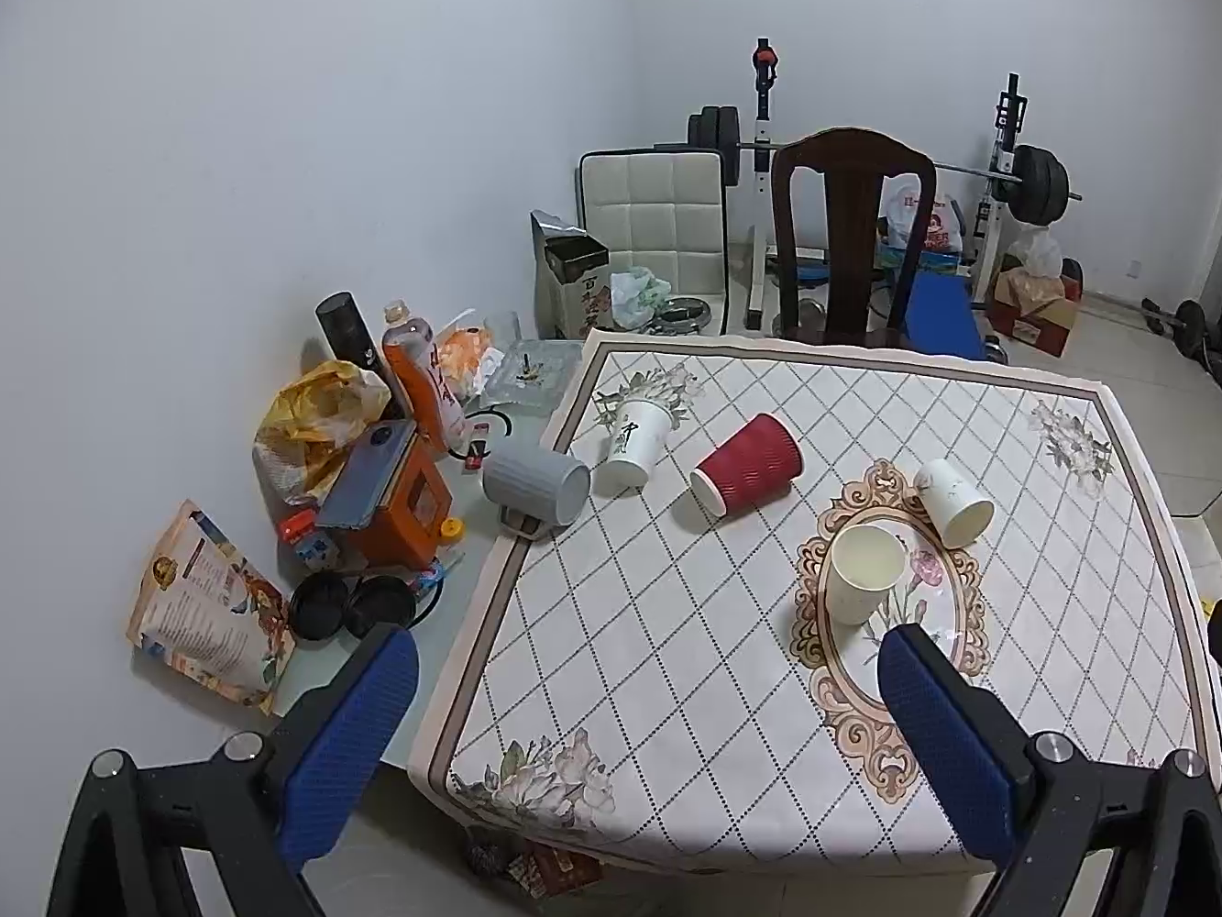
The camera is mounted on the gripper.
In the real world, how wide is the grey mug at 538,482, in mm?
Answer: about 122 millimeters
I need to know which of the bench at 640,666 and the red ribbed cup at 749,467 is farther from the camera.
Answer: the red ribbed cup
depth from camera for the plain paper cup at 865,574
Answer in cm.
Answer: about 46.9 centimeters
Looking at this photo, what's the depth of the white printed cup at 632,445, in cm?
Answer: about 64.9 centimeters
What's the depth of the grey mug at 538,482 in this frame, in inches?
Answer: about 23.7 inches
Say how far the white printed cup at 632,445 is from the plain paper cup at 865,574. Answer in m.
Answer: about 0.303 meters
